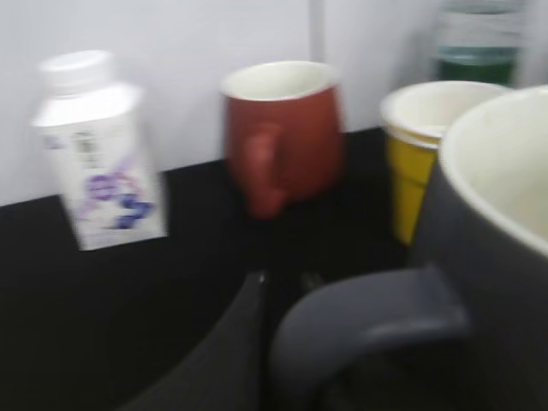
Before I go further, how long is the white carton in meters? Number only. Answer: 0.124
Range to the red mug in meters? Number only. Answer: 0.262
How far does the white carton lie from the point of view of this shot in meters? Number only. Answer: 0.251
